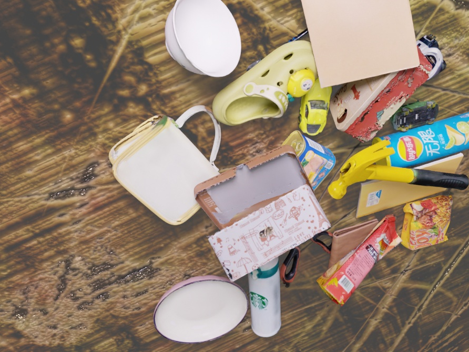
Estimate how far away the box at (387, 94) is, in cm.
77.9
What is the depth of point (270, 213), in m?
0.71
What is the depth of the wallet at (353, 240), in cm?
102.4
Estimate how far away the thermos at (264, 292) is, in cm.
100.2
